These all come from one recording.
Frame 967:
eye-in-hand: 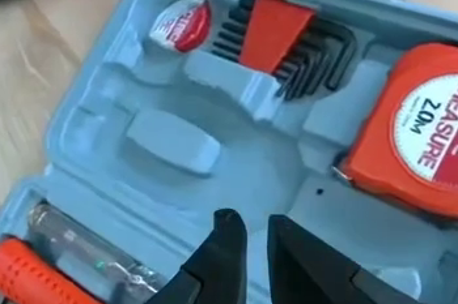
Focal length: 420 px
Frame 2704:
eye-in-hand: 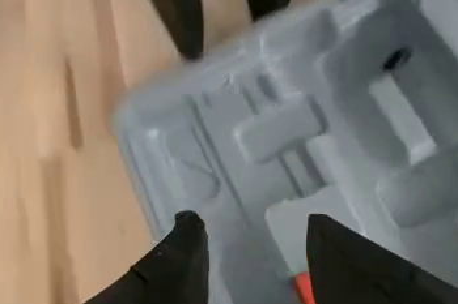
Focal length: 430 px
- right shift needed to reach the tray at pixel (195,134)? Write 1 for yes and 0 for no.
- 0
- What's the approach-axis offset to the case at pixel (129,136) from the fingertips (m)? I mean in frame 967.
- 0.103 meters.
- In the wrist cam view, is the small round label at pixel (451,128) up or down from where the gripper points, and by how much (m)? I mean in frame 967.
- Up by 0.016 meters.
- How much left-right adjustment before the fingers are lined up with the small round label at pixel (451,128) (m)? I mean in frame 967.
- Right by 0.069 meters.
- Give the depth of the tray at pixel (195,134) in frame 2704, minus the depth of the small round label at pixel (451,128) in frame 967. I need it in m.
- 0.025 meters.
